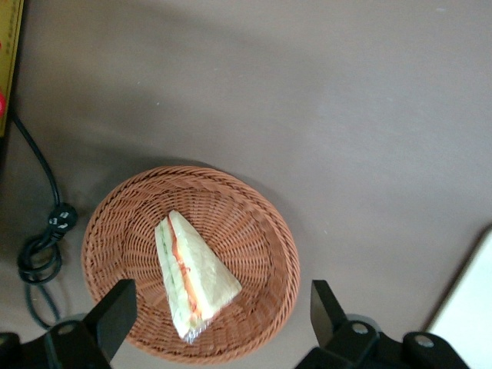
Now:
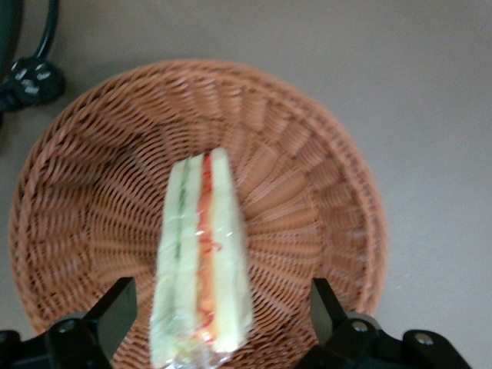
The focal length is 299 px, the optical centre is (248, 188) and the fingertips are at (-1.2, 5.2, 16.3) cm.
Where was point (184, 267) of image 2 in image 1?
[177, 286]
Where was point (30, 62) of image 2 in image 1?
[55, 213]
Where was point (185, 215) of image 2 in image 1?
[169, 258]
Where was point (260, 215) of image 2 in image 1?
[215, 233]
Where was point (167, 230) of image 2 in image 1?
[164, 269]
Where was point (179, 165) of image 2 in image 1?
[157, 228]
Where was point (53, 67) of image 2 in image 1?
[67, 205]
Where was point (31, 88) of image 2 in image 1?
[63, 224]
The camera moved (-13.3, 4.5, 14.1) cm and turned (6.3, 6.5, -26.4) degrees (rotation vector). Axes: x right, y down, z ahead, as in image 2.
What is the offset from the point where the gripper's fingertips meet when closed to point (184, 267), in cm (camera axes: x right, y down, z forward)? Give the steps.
Match in image 1: (177, 286)
Lens distortion: small
Corrected for the turn = (177, 286) rotated by (-6.3, -6.5, 26.4) degrees = (90, 274)
Shift in x = 90 - 184 = -94 px
Pixels from centre = 90 - 248 = -158 px
Depth = (focal length * move right - pixels from centre * move ahead) / shift = (299 * (-13.3) - (-158) * 14.1) / (-94) = (-3976.7 - (-2227.8)) / (-94) = -1748.9 / (-94) = 18.6 cm
Right of the camera = (x - centre x) * depth / focal length = (184 - 248) * 18.6 / 299 = -4.0 cm
Down from the camera = (y - centre y) * depth / focal length = (267 - 188) * 18.6 / 299 = 4.9 cm
From the fingertips = (right, down, depth) - fingertips = (-4.0, 4.9, 18.6) - (-1.2, 5.2, 16.3) = (-2.8, -0.3, 2.3) cm
Is that point where the fingertips would close? no
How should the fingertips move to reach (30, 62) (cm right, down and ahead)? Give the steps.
Match in image 1: (55, 213)
Lens distortion: small
Corrected for the turn = (55, 213) rotated by (-6.3, -6.5, 26.4) degrees = (7, 144)
Shift in y = 144 - 62 = 82 px
Pixels from centre = 144 - 188 = -44 px
Depth = (focal length * move down - pixels from centre * move ahead) / shift = (299 * 4.5 - (-44) * 14.1) / 82 = (1345.5 - (-620.4)) / 82 = 1965.9 / 82 = 24.0 cm
Right of the camera = (x - centre x) * depth / focal length = (30 - 248) * 24.0 / 299 = -17.5 cm
Down from the camera = (y - centre y) * depth / focal length = (62 - 188) * 24.0 / 299 = -10.1 cm
From the fingertips = (right, down, depth) - fingertips = (-17.5, -10.1, 24.0) - (-1.2, 5.2, 16.3) = (-16.3, -15.3, 7.7) cm
Is that point where the fingertips would close? no
